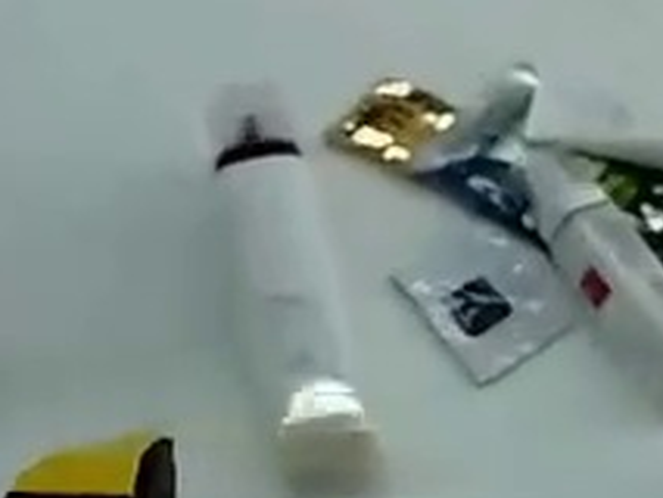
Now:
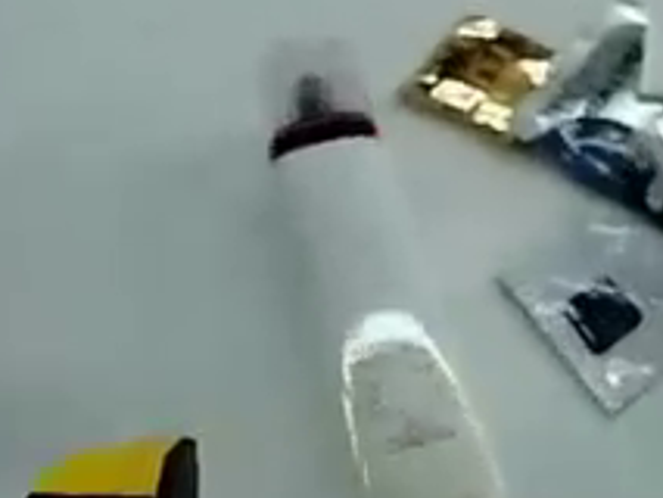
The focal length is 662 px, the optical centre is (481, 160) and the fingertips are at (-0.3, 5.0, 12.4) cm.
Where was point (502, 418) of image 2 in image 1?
[389, 386]
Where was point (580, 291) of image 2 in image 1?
[460, 288]
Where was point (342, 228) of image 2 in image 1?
[267, 231]
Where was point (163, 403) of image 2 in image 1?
[112, 372]
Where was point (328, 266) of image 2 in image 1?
[253, 260]
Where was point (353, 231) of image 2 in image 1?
[276, 234]
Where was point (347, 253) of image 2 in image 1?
[269, 251]
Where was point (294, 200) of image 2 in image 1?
[230, 208]
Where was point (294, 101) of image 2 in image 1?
[236, 132]
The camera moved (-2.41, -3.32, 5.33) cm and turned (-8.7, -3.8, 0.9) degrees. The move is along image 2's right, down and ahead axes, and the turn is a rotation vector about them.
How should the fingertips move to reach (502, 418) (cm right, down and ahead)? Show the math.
In image 1: (389, 386)
Lens distortion: large, but it has little effect on this depth
Without the rotation = (389, 386) rotated by (8.7, 3.8, -0.9) degrees = (439, 278)
Disparity in y = 278 - 418 = -140 px
Pixels from centre = 278 - 160 = 118 px
Depth = (focal length * move down - pixels from centre * move ahead) / disparity = (662 * (-3.32) - 118 * 5.33) / (-140) = (-2197.84 - 628.94) / (-140) = -2826.78 / (-140) = 20.2 cm
Right of the camera: about 0.7 cm
Down from the camera: about 8.3 cm
From the fingertips = (right, down, depth) - fingertips = (0.7, 8.3, 20.2) - (-0.3, 5.0, 12.4) = (1.0, 3.3, 7.8) cm
Between the fingers? no
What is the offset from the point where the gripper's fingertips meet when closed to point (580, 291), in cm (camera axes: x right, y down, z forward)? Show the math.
In image 1: (460, 288)
Lens distortion: small
Without the rotation = (460, 288) rotated by (8.7, 3.8, -0.9) degrees = (505, 186)
Disparity in y = 186 - 291 = -105 px
Pixels from centre = 186 - 160 = 26 px
Depth = (focal length * move down - pixels from centre * move ahead) / disparity = (662 * (-3.32) - 26 * 5.33) / (-105) = (-2197.84 - 138.58) / (-105) = -2336.42 / (-105) = 22.3 cm
Right of the camera = (x - centre x) * depth / focal length = (580 - 481) * 22.3 / 662 = 3.3 cm
Down from the camera = (y - centre y) * depth / focal length = (291 - 160) * 22.3 / 662 = 4.4 cm
From the fingertips = (right, down, depth) - fingertips = (3.3, 4.4, 22.3) - (-0.3, 5.0, 12.4) = (3.6, -0.6, 9.9) cm
Between the fingers? no
